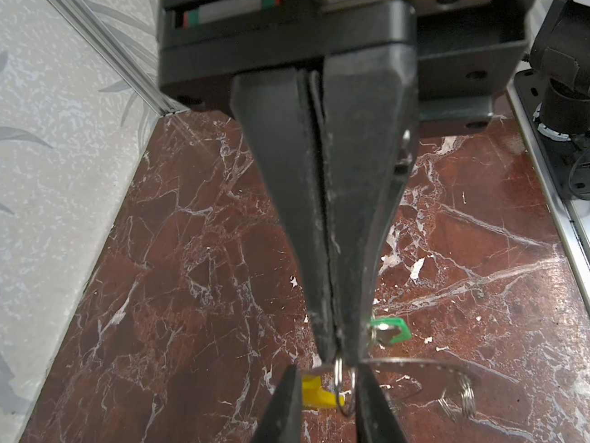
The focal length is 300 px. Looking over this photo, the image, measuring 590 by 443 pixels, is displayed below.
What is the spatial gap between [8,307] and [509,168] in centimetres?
73.9

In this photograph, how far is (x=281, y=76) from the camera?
0.075 m

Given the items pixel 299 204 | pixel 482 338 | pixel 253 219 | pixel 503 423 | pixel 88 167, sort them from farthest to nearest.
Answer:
pixel 88 167 → pixel 253 219 → pixel 482 338 → pixel 503 423 → pixel 299 204

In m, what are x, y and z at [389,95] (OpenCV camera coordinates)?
(0.021, -0.026, 0.066)

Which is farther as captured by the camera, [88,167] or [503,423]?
[88,167]

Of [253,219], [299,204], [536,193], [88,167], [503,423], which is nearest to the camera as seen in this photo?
[299,204]

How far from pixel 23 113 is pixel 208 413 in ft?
1.807

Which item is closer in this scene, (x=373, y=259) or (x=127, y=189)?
(x=373, y=259)

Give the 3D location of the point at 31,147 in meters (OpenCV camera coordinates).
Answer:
(-0.441, -0.119, 0.566)

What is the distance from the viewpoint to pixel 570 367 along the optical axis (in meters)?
0.255

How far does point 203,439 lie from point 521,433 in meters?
0.325

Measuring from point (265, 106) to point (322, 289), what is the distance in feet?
0.159

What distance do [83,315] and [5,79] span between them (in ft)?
1.249

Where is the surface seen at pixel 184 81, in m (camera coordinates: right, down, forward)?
(-0.030, -0.036, 0.086)

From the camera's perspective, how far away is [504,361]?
277 millimetres

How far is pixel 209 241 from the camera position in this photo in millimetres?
509

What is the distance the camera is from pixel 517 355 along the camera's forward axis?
10.81 inches

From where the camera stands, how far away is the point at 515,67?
0.255 feet

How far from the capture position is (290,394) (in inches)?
3.20

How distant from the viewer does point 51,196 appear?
1.917 ft

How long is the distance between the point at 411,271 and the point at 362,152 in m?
0.313

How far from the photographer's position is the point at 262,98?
0.078 m

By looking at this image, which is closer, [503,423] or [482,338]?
[503,423]
